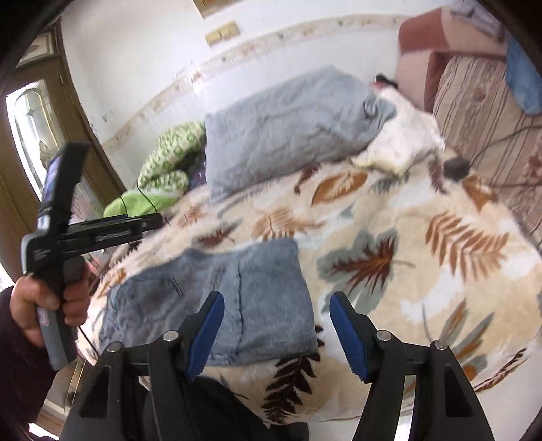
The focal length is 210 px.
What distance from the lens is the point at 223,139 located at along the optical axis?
0.662m

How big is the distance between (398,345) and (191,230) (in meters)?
0.603

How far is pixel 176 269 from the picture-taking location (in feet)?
1.311

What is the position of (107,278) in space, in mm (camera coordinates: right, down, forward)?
(-598, 141, 559)

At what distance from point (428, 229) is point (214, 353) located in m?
0.363

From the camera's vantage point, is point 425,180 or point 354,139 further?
point 354,139

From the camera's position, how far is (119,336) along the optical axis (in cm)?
29.8

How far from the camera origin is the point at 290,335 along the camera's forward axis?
224mm

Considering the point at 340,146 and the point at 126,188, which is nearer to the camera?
the point at 340,146

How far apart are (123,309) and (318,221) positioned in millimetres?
448

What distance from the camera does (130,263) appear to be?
0.589 m

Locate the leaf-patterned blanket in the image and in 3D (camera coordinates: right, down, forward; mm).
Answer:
(423, 257), at (212, 26, 242)

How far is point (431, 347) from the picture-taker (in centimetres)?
6.3

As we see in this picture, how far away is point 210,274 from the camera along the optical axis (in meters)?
0.367

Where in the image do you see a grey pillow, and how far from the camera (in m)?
[288,121], 0.553 m

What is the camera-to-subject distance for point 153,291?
35.2cm

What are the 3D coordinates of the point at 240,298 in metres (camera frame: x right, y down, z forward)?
(-0.049, 0.083, 0.283)

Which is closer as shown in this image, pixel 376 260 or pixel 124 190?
pixel 376 260

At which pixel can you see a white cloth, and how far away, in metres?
[402, 139], 0.399 metres

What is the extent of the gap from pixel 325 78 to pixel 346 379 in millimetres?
779
